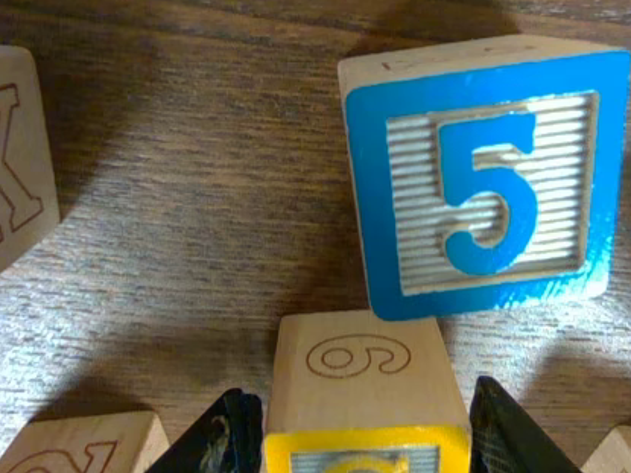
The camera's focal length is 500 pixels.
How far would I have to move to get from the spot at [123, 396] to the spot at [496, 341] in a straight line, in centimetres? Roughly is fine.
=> Roughly 8 centimetres in a straight line.
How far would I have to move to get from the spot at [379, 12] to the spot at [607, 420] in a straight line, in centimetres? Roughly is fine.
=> Roughly 10 centimetres in a straight line.
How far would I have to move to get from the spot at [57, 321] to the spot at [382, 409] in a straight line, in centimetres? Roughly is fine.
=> Roughly 7 centimetres in a straight line.
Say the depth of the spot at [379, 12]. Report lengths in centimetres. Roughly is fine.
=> 7 centimetres or so.
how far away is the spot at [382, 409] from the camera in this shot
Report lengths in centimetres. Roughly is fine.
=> 7 centimetres from the camera.
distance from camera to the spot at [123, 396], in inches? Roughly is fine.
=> The depth is 4 inches.
